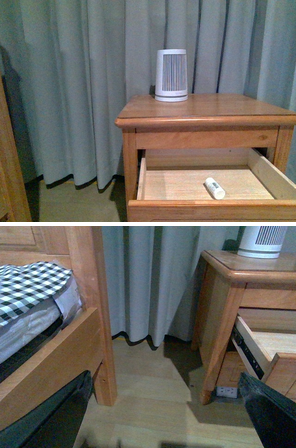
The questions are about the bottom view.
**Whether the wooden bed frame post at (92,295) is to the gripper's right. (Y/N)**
N

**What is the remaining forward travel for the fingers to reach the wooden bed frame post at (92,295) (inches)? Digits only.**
14.5

